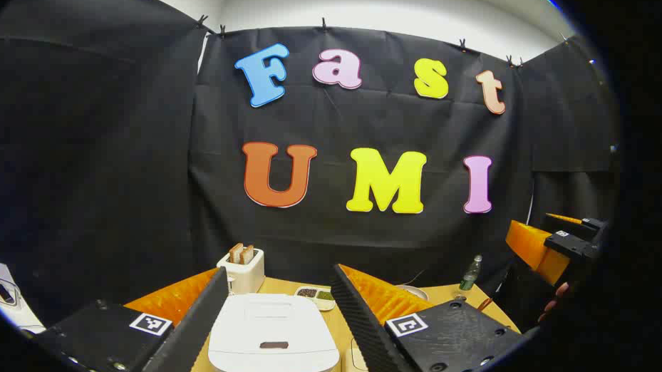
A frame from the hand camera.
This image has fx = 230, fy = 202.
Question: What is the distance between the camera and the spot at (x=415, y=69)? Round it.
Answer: Looks like 87cm.

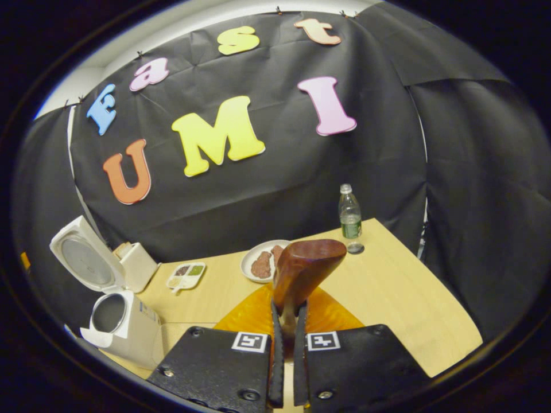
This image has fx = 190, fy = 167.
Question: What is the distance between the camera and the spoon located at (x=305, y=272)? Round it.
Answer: Looks like 8cm.

